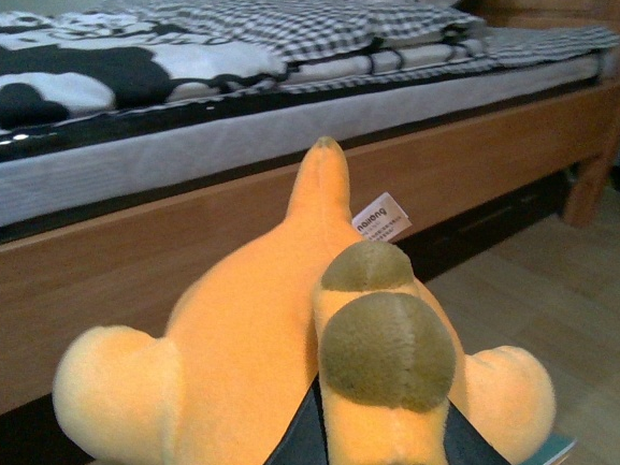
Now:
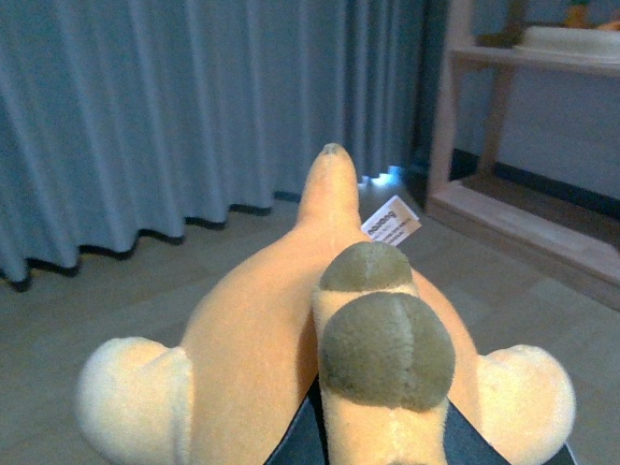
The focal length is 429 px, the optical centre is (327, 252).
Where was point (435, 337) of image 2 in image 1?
on the gripper
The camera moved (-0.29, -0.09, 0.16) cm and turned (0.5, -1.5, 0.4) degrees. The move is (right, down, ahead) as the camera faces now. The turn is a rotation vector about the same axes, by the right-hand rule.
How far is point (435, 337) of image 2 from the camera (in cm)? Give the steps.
Same point in image 1: it moves with the camera, so can't triangulate
Depth by eye ≈ 6.8 cm
